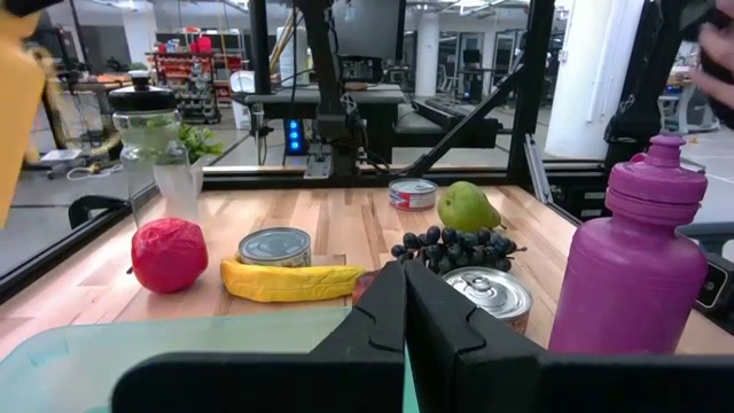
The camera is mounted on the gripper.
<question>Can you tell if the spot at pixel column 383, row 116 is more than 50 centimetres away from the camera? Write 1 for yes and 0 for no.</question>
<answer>1</answer>
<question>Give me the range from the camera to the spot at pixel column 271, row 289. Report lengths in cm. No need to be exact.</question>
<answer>38</answer>
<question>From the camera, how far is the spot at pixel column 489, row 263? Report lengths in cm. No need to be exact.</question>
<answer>43</answer>
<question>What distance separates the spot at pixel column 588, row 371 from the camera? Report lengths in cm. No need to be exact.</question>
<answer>3</answer>
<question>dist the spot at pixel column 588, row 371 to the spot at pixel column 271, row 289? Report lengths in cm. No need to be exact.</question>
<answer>37</answer>
